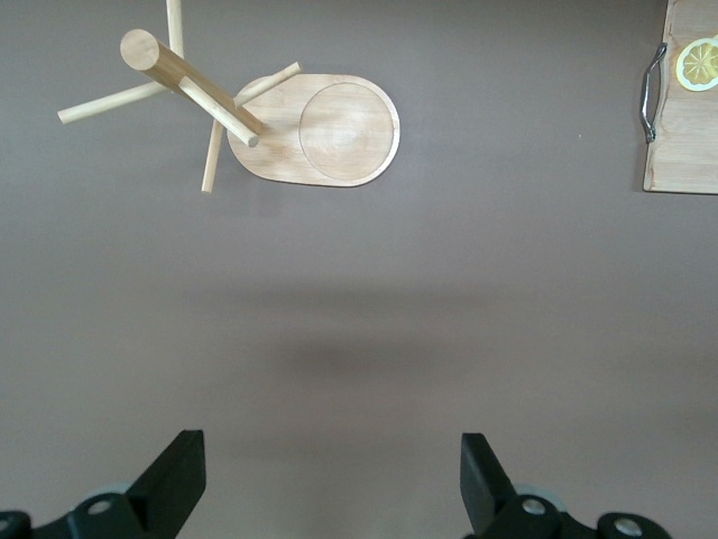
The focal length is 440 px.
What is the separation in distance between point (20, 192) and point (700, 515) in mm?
1062

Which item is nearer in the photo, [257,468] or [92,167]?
[92,167]

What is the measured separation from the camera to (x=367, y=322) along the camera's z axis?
597 mm

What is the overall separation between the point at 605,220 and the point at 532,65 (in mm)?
221

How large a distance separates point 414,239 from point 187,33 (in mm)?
386

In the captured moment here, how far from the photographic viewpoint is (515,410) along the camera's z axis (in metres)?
0.615

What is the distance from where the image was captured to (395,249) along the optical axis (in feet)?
1.904

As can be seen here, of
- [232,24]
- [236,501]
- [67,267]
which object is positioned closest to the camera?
[232,24]

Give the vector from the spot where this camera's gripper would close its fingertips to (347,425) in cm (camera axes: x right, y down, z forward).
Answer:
(-1.2, 15.4, 45.8)

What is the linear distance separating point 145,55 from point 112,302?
0.424m

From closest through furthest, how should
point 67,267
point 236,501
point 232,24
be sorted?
point 232,24 → point 67,267 → point 236,501

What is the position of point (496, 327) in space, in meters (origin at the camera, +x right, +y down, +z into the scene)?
(0.184, 0.073, 0.596)

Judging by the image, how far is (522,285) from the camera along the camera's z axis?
0.586 metres

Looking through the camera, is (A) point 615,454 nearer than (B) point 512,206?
No

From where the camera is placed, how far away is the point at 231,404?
0.619 meters

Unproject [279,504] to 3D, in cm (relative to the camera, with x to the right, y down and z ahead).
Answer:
(-12.3, 34.4, 64.4)

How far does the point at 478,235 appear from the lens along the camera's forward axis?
0.576 meters

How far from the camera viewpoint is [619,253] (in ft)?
1.892

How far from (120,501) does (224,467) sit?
594 mm

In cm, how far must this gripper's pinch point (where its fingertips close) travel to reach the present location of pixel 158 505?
6.5

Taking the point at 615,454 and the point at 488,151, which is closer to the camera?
the point at 488,151

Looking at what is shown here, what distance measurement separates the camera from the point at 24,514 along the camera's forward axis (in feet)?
0.326

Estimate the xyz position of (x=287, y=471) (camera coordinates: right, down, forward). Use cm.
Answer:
(-11.0, 28.9, 63.5)

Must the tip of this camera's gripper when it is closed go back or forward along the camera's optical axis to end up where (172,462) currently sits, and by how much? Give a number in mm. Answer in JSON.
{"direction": "back", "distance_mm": 38}

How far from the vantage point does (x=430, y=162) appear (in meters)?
0.561

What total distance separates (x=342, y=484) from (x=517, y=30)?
2.158ft

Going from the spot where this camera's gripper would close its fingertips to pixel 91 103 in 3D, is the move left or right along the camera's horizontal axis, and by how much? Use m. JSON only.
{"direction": "left", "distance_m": 0.188}
